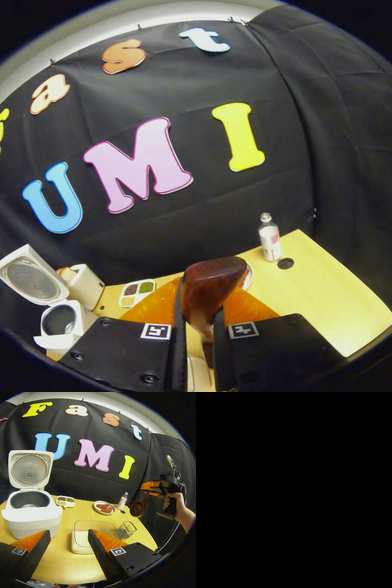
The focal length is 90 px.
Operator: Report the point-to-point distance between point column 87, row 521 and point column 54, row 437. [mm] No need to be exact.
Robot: ~832 mm
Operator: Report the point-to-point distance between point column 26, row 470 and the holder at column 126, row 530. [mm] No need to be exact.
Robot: ~674 mm
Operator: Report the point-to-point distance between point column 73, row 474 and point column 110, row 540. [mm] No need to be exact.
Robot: ~758 mm
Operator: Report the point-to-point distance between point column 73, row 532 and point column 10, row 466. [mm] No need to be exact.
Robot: ~504 mm
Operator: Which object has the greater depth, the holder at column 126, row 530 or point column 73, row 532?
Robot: the holder at column 126, row 530
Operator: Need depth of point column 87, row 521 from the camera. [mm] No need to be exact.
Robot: ~545 mm
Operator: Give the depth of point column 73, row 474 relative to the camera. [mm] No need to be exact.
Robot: ~782 mm
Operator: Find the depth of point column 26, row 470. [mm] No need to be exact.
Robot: ~330 mm
